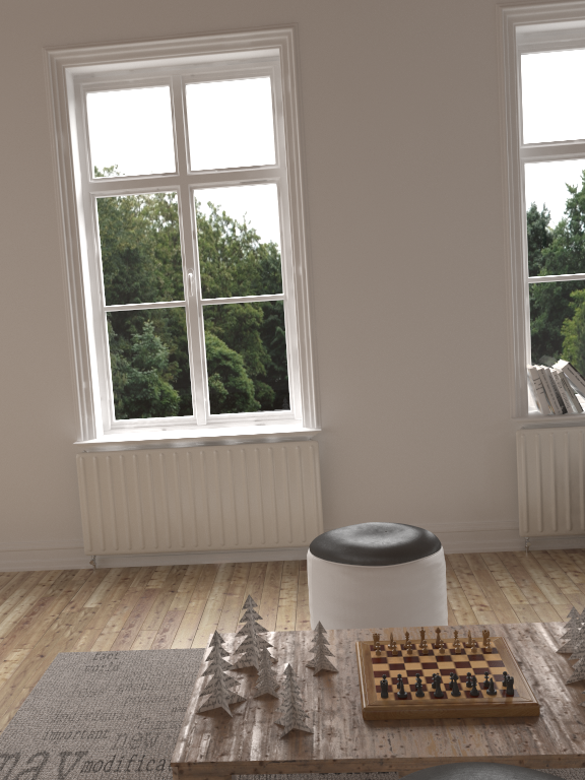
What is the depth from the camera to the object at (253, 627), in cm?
257.8
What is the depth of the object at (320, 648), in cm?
252.9
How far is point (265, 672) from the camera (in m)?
2.367
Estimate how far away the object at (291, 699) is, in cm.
219.9
